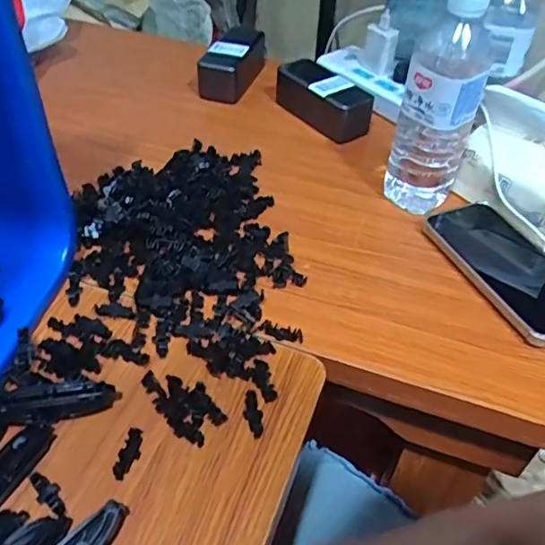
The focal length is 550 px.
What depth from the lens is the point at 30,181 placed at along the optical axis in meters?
0.435

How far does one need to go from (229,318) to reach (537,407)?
247mm

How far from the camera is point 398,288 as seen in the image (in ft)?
1.632

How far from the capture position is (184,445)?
380mm

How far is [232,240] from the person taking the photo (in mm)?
529

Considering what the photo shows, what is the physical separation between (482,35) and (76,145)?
0.441 m

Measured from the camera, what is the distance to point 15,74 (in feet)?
1.231

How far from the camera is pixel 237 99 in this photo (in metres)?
0.710

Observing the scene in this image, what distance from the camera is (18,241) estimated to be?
1.519 feet

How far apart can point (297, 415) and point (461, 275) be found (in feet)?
0.707

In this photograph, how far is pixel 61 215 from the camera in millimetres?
461

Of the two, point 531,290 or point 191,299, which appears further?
point 531,290

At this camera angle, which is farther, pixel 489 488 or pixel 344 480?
pixel 489 488

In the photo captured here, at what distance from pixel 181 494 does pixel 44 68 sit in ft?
2.114

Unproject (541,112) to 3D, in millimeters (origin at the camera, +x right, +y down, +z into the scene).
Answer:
(246, -146, 505)

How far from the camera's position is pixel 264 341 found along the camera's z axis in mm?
442

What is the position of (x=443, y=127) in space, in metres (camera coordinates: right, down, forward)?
(0.155, -0.131, 0.503)

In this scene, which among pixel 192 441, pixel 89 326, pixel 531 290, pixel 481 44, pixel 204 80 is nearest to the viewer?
pixel 192 441

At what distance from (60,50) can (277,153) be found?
0.399m

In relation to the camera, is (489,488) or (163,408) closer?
(163,408)

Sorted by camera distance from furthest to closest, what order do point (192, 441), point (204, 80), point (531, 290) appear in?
point (204, 80) → point (531, 290) → point (192, 441)

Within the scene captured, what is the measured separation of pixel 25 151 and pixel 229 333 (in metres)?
0.208

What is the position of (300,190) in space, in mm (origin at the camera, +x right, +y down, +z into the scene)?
(30, -88, 597)
